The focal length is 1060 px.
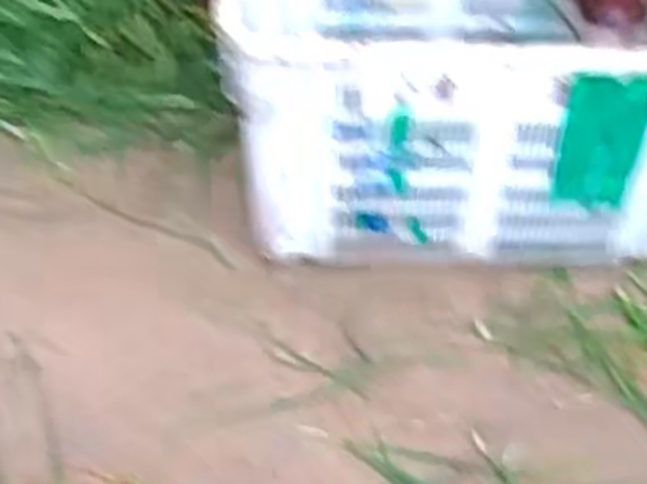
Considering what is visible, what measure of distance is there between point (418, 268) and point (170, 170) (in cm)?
46.2

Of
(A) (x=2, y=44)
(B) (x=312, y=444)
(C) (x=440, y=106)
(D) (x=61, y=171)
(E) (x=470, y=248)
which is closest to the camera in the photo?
(B) (x=312, y=444)

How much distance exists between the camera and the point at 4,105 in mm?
1832

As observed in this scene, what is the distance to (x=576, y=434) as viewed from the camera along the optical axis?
1.288 metres

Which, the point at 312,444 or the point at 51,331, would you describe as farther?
the point at 51,331

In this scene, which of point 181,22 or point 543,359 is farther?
point 181,22

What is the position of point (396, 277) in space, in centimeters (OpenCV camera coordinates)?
(10.6, 5.2, 152.0)

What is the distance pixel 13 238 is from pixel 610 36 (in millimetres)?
1000

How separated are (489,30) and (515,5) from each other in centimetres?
6.3

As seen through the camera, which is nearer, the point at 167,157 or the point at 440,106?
the point at 440,106

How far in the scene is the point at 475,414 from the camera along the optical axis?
1308mm

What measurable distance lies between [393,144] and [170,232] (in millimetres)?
411

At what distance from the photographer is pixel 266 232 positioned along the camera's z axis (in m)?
1.509

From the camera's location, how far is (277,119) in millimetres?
1360

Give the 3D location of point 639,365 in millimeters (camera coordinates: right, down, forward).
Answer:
(444, 173, 1450)

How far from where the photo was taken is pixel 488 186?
1442 mm

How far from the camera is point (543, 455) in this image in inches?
49.69

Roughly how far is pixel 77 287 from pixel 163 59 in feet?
1.942

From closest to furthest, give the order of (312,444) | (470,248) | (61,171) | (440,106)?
1. (312,444)
2. (440,106)
3. (470,248)
4. (61,171)

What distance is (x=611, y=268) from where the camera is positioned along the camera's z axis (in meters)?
1.620

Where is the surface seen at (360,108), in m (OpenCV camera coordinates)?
(0.049, -0.169, 1.360)

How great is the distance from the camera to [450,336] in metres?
1.418

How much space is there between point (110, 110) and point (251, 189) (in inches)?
18.33
